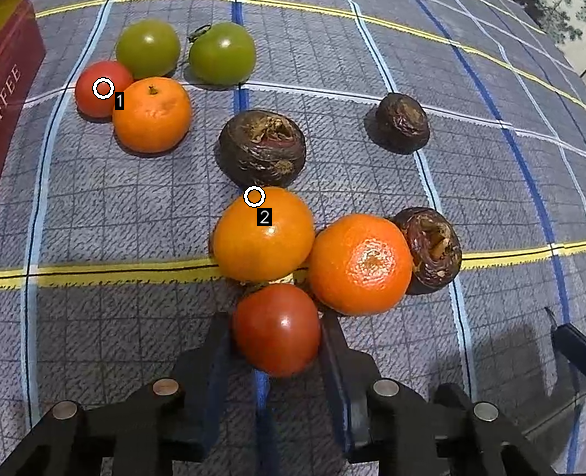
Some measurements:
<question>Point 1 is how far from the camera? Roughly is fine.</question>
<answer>13 centimetres or so.</answer>
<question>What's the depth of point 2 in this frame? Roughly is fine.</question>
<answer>Point 2 sits about 12 centimetres away.</answer>
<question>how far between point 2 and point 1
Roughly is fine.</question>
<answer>9 centimetres or so.</answer>
